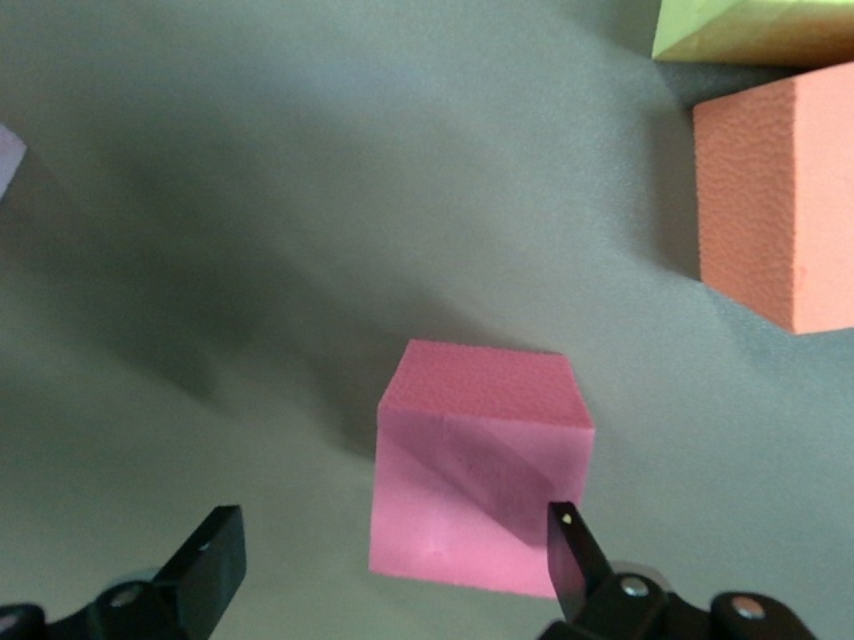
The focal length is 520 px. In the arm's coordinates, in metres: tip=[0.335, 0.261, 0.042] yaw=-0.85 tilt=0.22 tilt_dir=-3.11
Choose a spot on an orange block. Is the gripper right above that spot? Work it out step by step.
Orange block: at (775, 143)
Spot straight below the gripper: (396, 509)
Gap right in the picture ≈ 0.093 m
Gap up in the picture ≈ 0.109 m
Picture right, in the arm's axes = (cos(yaw), sin(yaw)) = (cos(-0.85), sin(-0.85)) = (0.660, -0.751)
Picture up, in the arm's axes = (-sin(yaw), cos(yaw)) = (0.751, 0.660)
Move = gap right * picture right + gap up * picture up = 0.093 * (0.660, -0.751) + 0.109 * (0.751, 0.660) = (0.143, 0.002) m
New position = tip + move = (0.335, 0.261) + (0.143, 0.002) = (0.478, 0.263) m
Length of the move = sqrt(0.143^2 + 0.002^2) = 0.143 m
Lined up (within 0.02 m)? 0.143 >= 0.02, so no
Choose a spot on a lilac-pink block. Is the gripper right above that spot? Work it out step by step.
Lilac-pink block: at (485, 439)
Spot straight below the gripper: (396, 509)
Gap right in the picture ≈ 0.028 m
Gap up in the picture ≈ 0.033 m
Picture right, in the arm's axes = (cos(yaw), sin(yaw)) = (cos(-0.85), sin(-0.85)) = (0.660, -0.751)
Picture up, in the arm's axes = (-sin(yaw), cos(yaw)) = (0.751, 0.660)
Move = gap right * picture right + gap up * picture up = 0.028 * (0.660, -0.751) + 0.033 * (0.751, 0.660) = (0.043, 0.001) m
New position = tip + move = (0.335, 0.261) + (0.043, 0.001) = (0.378, 0.262) m
Length of the move = sqrt(0.043^2 + 0.001^2) = 0.043 m
Lined up (within 0.02 m)? 0.043 >= 0.02, so no
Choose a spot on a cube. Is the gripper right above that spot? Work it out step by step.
Cube: at (745, 32)
Spot straight below the gripper: (396, 509)
Gap right in the picture ≈ 0.088 m
Gap up in the picture ≈ 0.135 m
Picture right, in the arm's axes = (cos(yaw), sin(yaw)) = (cos(-0.85), sin(-0.85)) = (0.660, -0.751)
Picture up, in the arm's axes = (-sin(yaw), cos(yaw)) = (0.751, 0.660)
Move = gap right * picture right + gap up * picture up = 0.088 * (0.660, -0.751) + 0.135 * (0.751, 0.660) = (0.159, 0.023) m
New position = tip + move = (0.335, 0.261) + (0.159, 0.023) = (0.494, 0.284) m
Length of the move = sqrt(0.159^2 + 0.023^2) = 0.161 m
Lined up (within 0.02 m)? 0.161 >= 0.02, so no
